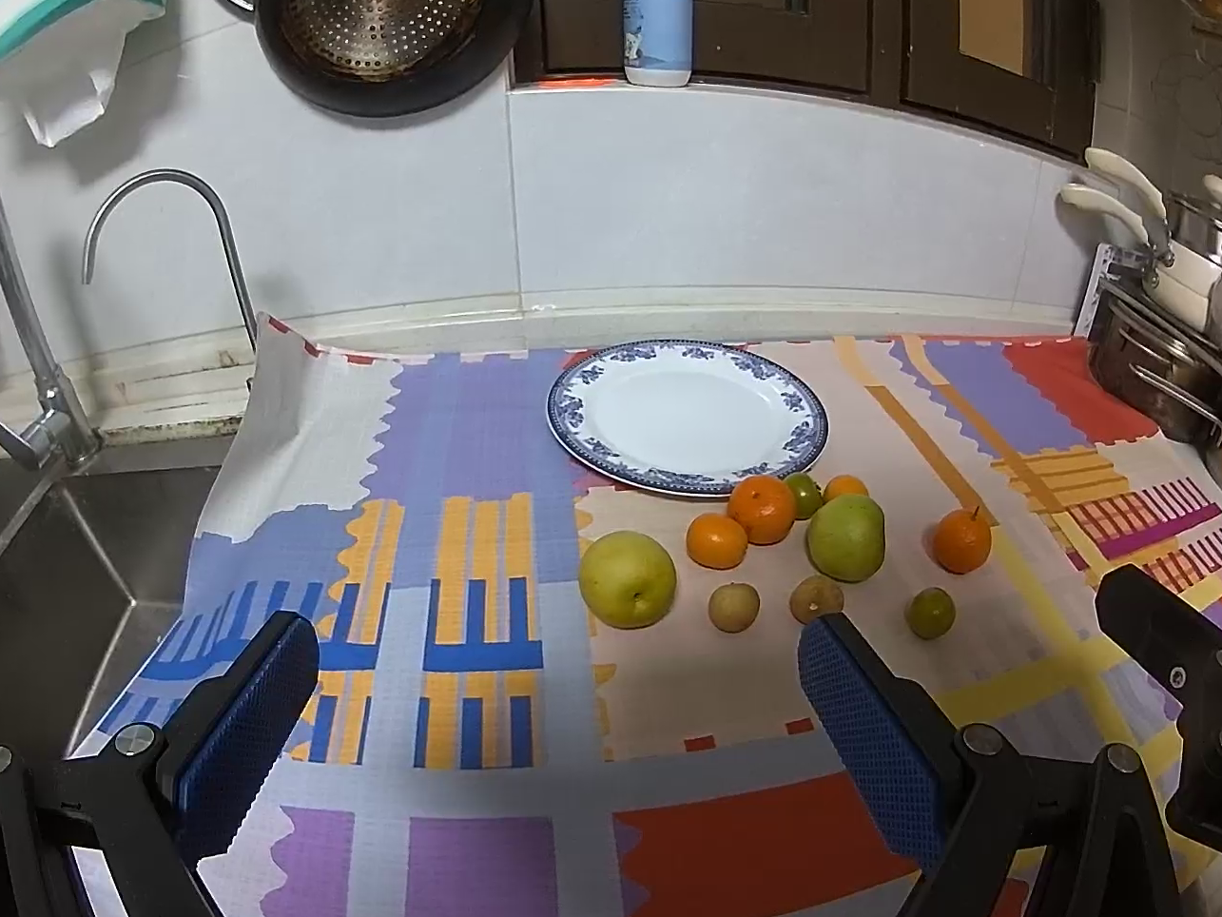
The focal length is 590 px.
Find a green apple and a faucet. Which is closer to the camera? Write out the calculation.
Green apple: at (625, 570), depth ≈ 27.8 cm
Faucet: at (60, 428), depth ≈ 43.7 cm
Depths: 27.8 < 43.7
Closer to the camera: green apple
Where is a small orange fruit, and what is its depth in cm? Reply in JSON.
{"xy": [763, 501], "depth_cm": 32.6}
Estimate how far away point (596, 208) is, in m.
0.477
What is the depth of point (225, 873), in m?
0.178
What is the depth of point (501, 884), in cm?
18.9
